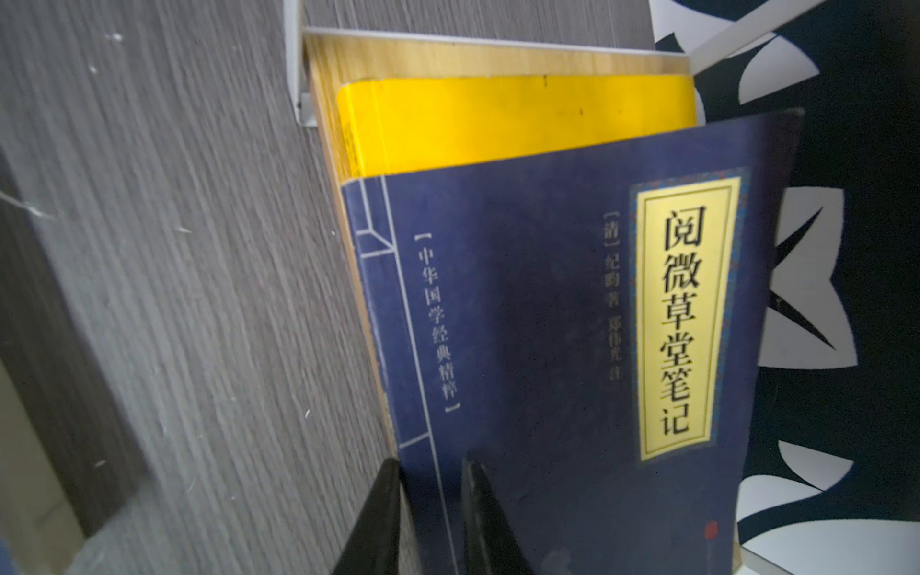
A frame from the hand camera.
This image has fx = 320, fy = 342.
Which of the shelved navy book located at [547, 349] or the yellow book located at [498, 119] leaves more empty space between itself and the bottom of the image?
the yellow book
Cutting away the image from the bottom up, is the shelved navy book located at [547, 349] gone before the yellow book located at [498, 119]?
yes
